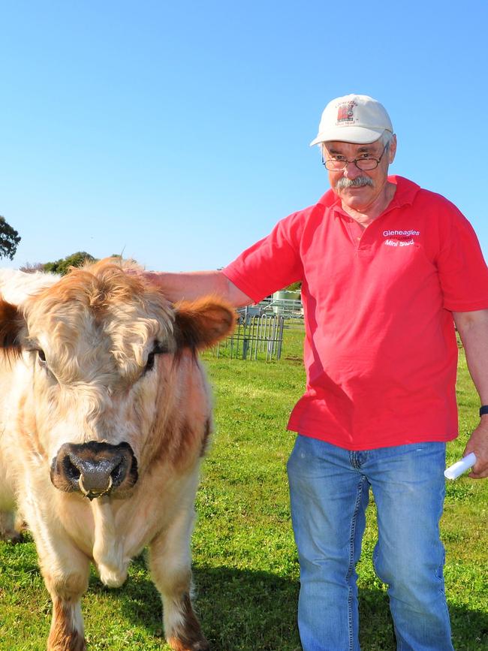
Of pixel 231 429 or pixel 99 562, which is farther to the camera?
pixel 231 429

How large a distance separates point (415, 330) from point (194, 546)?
3.38 meters

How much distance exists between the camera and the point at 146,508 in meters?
4.02

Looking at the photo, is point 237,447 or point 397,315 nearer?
point 397,315

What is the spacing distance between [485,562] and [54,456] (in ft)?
14.5

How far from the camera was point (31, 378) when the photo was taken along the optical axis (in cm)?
381

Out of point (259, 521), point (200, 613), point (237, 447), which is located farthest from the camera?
point (237, 447)

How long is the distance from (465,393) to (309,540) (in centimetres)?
1517

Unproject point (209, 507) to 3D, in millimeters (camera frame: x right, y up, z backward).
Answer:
(-363, -1937, -6727)

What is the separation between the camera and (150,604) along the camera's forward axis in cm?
467

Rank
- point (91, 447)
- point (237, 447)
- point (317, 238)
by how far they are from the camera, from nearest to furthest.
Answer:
point (91, 447) → point (317, 238) → point (237, 447)

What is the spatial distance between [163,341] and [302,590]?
161 centimetres

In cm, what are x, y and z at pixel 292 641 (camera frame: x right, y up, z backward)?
(33, -213, -427)

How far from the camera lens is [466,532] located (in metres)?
6.57

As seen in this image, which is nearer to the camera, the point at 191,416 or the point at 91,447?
the point at 91,447

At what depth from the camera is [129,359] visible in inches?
129

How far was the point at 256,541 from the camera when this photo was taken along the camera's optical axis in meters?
5.83

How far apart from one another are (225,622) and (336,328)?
2422mm

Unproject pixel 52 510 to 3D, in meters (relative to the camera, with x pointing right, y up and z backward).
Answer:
(-1.21, -1.16, -3.99)

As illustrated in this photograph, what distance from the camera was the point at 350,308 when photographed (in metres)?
3.37

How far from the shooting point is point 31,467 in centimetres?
397

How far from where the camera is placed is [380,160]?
3.40m

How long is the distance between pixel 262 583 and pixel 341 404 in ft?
7.36
